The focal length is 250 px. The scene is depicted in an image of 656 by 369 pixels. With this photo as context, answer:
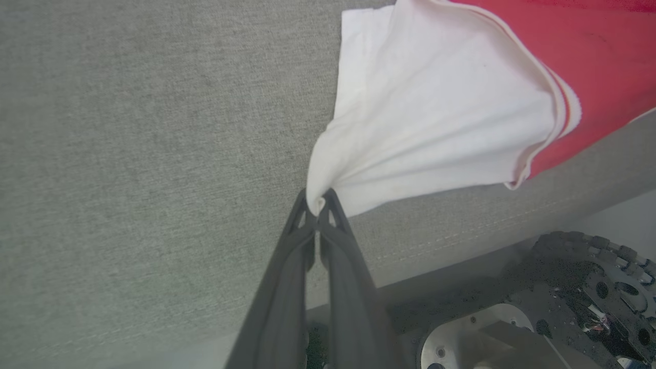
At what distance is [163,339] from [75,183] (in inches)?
3.91

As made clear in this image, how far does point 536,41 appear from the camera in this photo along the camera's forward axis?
0.522 feet

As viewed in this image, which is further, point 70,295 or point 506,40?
point 506,40

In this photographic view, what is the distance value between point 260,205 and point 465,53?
0.152m

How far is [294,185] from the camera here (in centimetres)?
14.4

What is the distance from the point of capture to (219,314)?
5.53 inches

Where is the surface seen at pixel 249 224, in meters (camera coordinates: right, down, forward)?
(-0.043, 0.026, 0.140)

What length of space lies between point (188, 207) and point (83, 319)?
85 millimetres

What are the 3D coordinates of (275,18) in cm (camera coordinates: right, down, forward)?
(-3.1, -9.8, 15.3)

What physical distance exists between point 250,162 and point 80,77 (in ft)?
0.365

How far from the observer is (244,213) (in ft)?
0.458

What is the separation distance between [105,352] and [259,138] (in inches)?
5.85

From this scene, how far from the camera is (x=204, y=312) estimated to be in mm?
139

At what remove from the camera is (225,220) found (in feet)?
0.454

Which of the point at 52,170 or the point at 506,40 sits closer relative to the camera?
the point at 52,170

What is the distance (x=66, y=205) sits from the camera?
5.12 inches

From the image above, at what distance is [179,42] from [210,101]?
1.67 inches

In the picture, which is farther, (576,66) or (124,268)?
(576,66)

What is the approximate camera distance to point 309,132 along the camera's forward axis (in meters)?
0.148

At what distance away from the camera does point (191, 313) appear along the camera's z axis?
139 millimetres

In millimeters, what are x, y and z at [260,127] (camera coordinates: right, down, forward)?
(-38, -28, 144)
